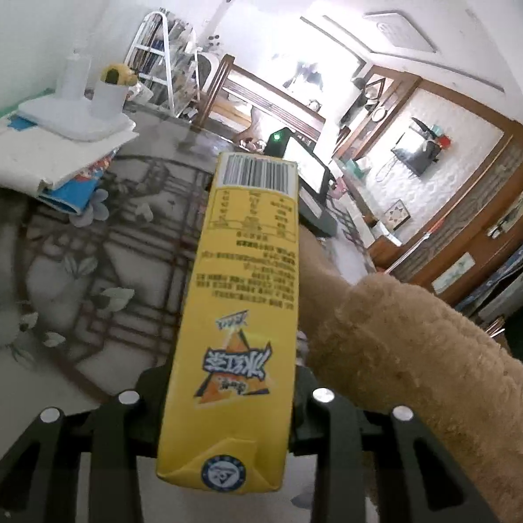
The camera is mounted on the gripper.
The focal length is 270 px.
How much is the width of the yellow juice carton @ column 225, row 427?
3.5 centimetres.
